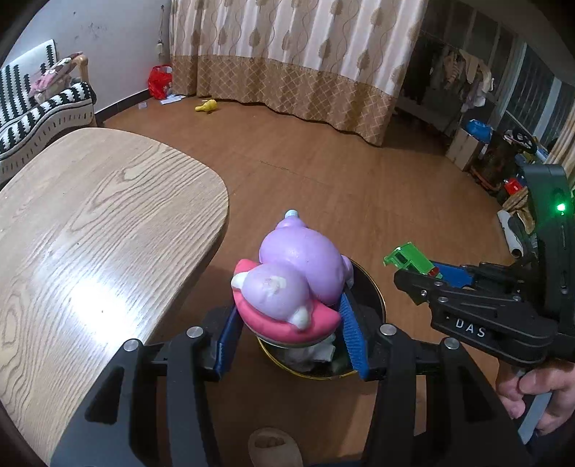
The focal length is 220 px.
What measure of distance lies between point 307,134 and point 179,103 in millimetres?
1178

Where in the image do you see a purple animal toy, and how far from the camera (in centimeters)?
[299, 266], 10.1 centimeters

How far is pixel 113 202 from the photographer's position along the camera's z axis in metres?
0.182

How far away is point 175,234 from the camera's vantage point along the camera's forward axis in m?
0.175

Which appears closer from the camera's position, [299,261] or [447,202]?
[299,261]

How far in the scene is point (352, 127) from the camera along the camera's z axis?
146.7 centimetres

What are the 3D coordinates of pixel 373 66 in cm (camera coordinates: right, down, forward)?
(57.2, -111.1, 109.0)

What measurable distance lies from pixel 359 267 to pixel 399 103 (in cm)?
283.4

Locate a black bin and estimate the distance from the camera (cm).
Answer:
(377,299), 38.7 cm

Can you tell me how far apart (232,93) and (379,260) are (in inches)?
66.28

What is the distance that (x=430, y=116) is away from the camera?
2.139 meters

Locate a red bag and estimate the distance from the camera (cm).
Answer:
[160, 81], 148.2 cm

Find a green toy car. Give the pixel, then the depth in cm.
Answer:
(410, 257), 17.5 cm

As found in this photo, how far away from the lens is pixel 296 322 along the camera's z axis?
0.083 metres

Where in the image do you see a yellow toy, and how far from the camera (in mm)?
(207,106), 1382 mm

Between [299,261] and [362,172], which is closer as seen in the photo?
[299,261]

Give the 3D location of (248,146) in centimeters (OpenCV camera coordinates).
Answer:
(-21.4, -47.7, 114.2)

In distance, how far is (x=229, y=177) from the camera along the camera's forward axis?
3.091 ft

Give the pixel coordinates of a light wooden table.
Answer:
[89, 234]

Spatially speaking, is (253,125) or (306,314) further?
(253,125)

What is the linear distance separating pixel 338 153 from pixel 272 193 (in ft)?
1.956

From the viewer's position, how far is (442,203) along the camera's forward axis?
3.843ft

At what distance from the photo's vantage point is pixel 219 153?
1.055 meters
